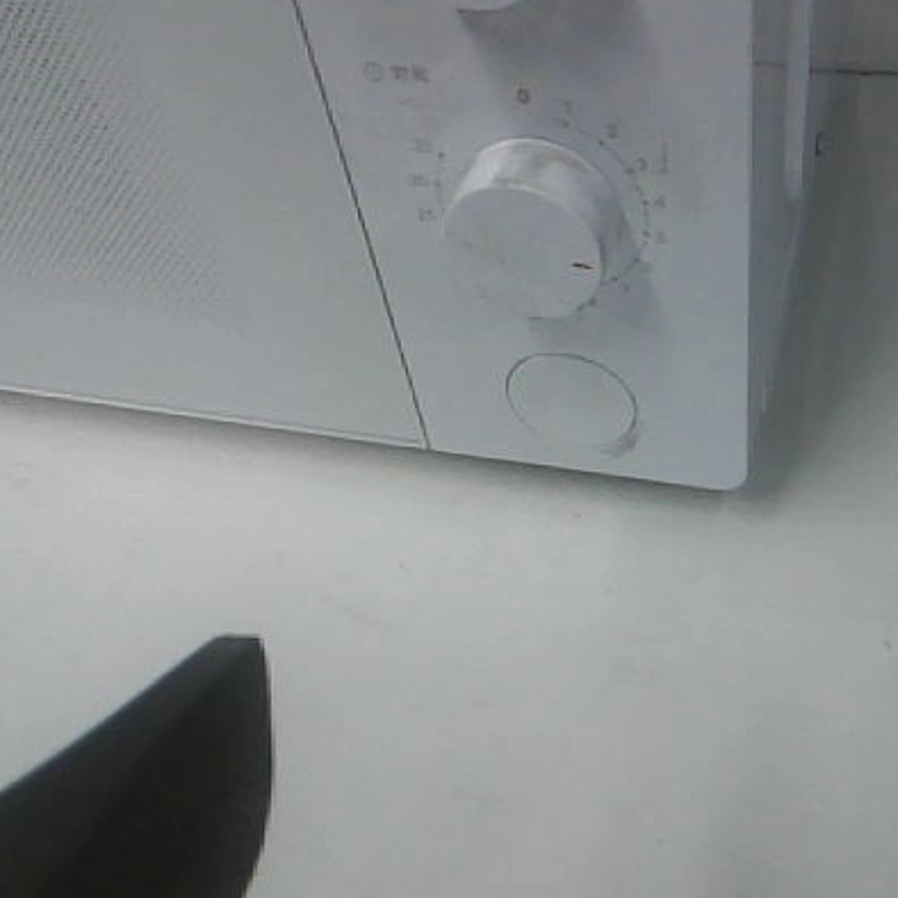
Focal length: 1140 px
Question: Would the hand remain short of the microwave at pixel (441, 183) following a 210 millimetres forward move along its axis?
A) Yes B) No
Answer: B

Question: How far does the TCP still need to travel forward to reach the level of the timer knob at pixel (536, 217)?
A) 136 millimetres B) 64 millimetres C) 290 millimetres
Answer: A

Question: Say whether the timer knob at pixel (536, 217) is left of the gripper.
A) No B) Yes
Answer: B

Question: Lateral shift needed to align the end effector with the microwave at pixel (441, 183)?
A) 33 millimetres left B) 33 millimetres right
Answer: A

